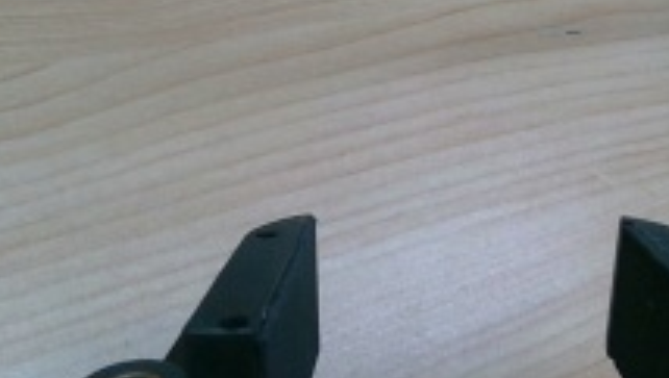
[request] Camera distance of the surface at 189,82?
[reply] 17.8 cm or so.
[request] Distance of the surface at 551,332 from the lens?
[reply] The surface at 551,332 sits about 14.4 cm away.
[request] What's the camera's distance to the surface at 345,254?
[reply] 15.1 cm or so.
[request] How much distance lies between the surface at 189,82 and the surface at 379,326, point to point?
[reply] Somewhere around 8.1 cm.
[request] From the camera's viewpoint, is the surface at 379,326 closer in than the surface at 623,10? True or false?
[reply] true
